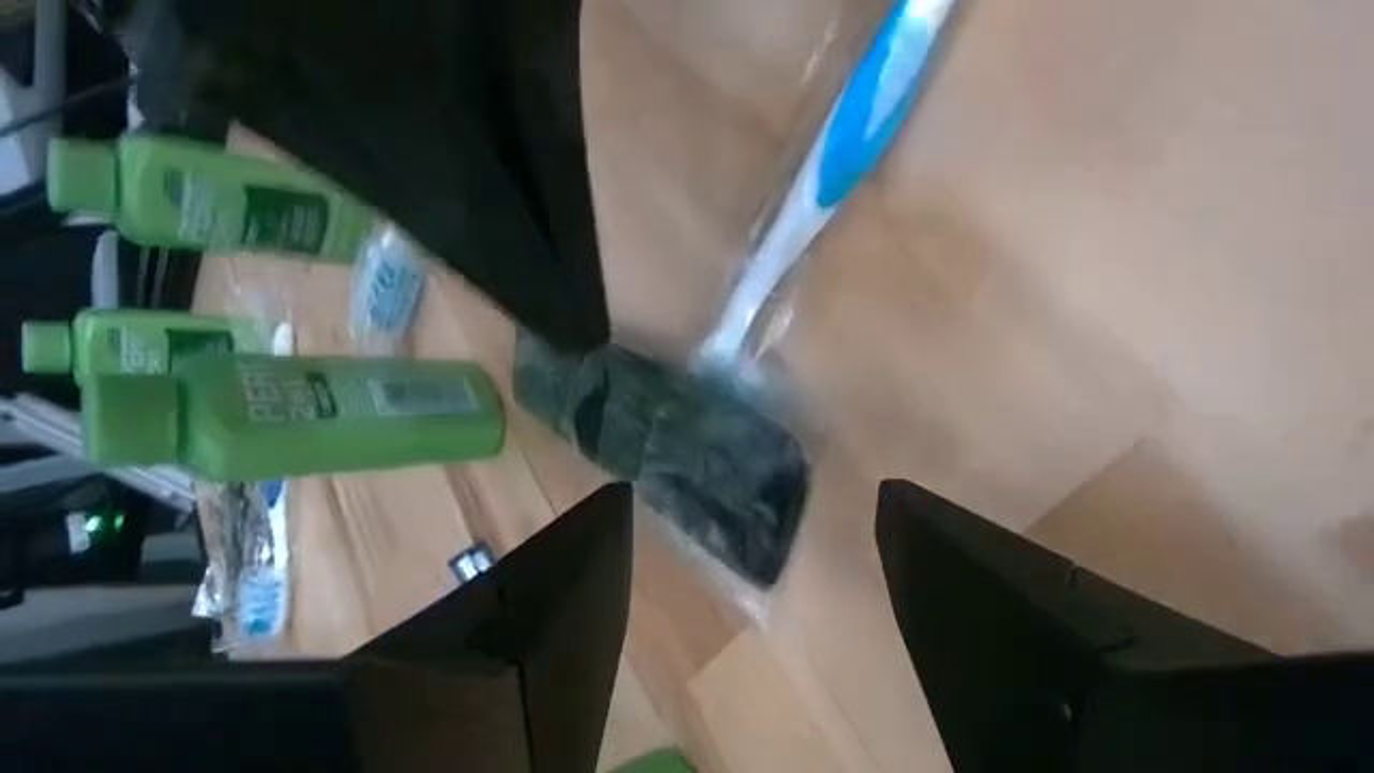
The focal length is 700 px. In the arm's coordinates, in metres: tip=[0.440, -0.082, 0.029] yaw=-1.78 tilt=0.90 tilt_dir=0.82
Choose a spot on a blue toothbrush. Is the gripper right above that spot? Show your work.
Blue toothbrush: at (874, 104)
Where the gripper would land: (877, 493)
Offset right in the picture ≈ 0.008 m
Offset up in the picture ≈ 0.068 m
Picture right, in the arm's axes = (cos(yaw), sin(yaw)) = (cos(-1.78), sin(-1.78)) = (-0.208, -0.978)
Picture up, in the arm's axes = (-sin(yaw), cos(yaw)) = (0.978, -0.208)
Move = offset right × picture right + offset up × picture up = 0.008 × (-0.208, -0.978) + 0.068 × (0.978, -0.208) = (0.065, -0.022) m
New position = tip + move = (0.440, -0.082) + (0.065, -0.022) = (0.505, -0.104) m
Distance to move = √(0.065² + (-0.022)²) = 0.069 m
Lined up (within 0.02 m)? 0.069 ≥ 0.02, so no
